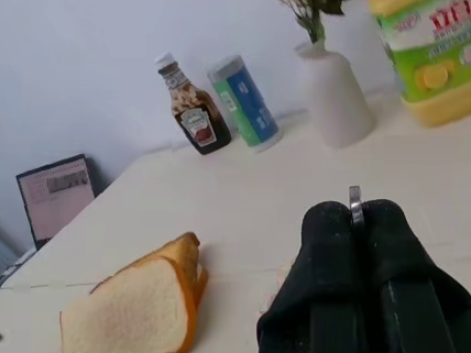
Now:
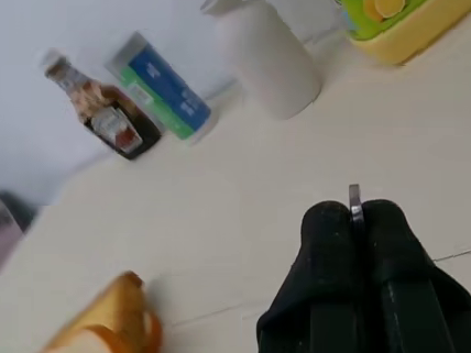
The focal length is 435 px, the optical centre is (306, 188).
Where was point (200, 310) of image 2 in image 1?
[241, 270]
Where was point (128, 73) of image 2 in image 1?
[223, 85]
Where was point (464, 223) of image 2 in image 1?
[447, 243]
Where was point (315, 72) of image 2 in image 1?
[369, 117]
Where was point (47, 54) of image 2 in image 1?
[165, 57]
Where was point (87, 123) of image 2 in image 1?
[177, 116]
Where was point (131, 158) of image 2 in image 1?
[202, 152]
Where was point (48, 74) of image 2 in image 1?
[161, 71]
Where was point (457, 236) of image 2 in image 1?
[439, 250]
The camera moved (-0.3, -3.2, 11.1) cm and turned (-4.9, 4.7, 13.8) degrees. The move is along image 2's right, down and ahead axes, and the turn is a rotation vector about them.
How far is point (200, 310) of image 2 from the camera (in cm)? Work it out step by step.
In image 1: (241, 270)
Lens distortion: small
Without the rotation = (241, 270) rotated by (4.9, -4.7, -13.8) degrees = (223, 251)
Parallax in y = 251 - 310 = -59 px
Pixels from centre = 251 - 188 = 63 px
Depth = (focal length * move down - pixels from centre * move ahead) / parallax = (435 * (-3.2) - 63 * 11.1) / (-59) = (-1392 - 699.3) / (-59) = -2091.3 / (-59) = 35.4 cm
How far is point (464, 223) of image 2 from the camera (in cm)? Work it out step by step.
In image 1: (447, 243)
Lens distortion: small
Without the rotation = (447, 243) rotated by (4.9, -4.7, -13.8) degrees = (413, 175)
Parallax in x = 413 - 464 = -51 px
Pixels from centre = 413 - 306 = 107 px
Depth = (focal length * move right - pixels from centre * move ahead) / parallax = (435 * (-0.3) - 107 * 11.1) / (-51) = (-130.5 - 1187.7) / (-51) = -1318.2 / (-51) = 25.8 cm
